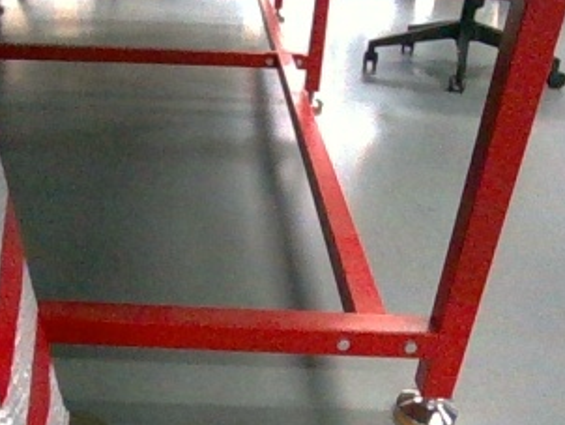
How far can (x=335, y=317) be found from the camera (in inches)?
34.91

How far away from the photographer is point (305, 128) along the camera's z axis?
147.1 cm

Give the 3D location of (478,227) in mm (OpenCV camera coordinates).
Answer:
(201, 18, 819)

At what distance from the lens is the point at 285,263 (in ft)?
4.178

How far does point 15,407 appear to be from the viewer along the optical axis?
0.570 metres

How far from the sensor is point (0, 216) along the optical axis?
0.570 meters

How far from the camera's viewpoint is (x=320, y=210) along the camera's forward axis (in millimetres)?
1197

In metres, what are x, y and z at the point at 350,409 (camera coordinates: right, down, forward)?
(0.087, 0.252, 0.957)

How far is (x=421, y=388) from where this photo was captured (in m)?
0.931

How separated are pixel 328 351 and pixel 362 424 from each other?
5.13 inches

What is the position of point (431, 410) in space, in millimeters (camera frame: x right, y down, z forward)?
(181, 244, 927)

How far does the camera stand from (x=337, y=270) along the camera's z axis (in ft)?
3.380

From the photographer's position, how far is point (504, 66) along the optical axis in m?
0.759
